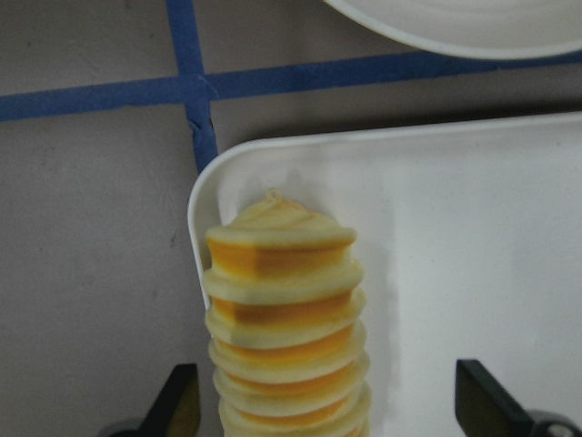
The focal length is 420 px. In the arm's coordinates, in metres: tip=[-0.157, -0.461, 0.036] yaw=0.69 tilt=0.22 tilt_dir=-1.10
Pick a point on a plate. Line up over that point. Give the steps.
Plate: at (464, 211)
Spot straight below the gripper: (323, 369)
Gap right in the image ≈ 0.060 m
Gap up in the image ≈ 0.049 m
Image right, in the arm's axes = (cos(yaw), sin(yaw)) = (cos(0.69), sin(0.69)) = (0.771, 0.637)
Image up, in the arm's axes = (-sin(yaw), cos(yaw)) = (-0.637, 0.771)
Move = gap right × image right + gap up × image up = 0.060 × (0.771, 0.637) + 0.049 × (-0.637, 0.771) = (0.015, 0.076) m
Goal = tip + move = (-0.157, -0.461) + (0.015, 0.076) = (-0.142, -0.385) m
Length of the move = √(0.015² + 0.076²) = 0.077 m
Lined up before the move (within 0.02 m)? 0.077 ≥ 0.02, so no
